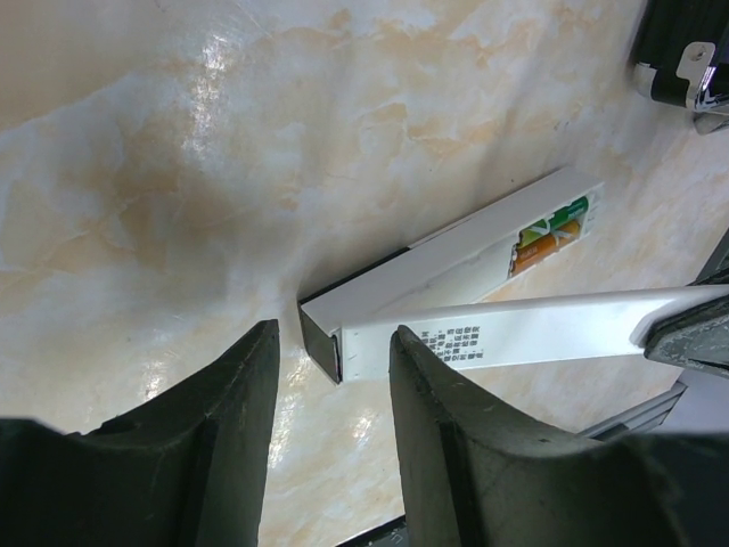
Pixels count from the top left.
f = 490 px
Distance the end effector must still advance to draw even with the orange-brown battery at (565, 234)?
Something like 3 in.
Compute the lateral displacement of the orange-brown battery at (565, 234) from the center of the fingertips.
I'd say 4 in to the right.
